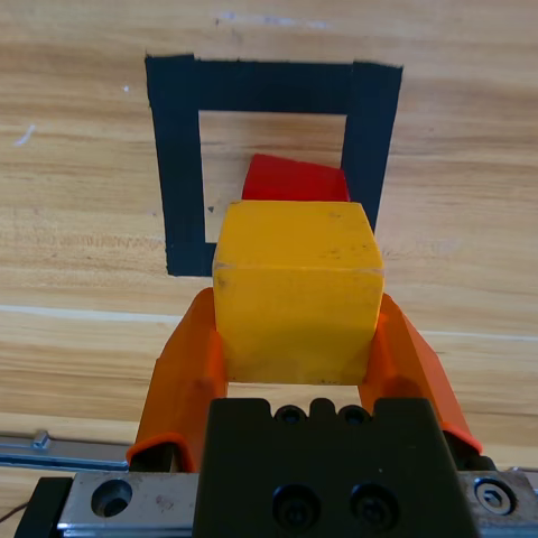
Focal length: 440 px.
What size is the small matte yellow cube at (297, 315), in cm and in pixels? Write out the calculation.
Actual span ≈ 5.3 cm
Edge pixels: (296, 382), (300, 202)
Span in the image = √((300 − 296)² + (382 − 202)²) = 180 px
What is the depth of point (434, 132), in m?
0.184
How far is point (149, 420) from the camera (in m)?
0.093
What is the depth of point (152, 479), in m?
0.077
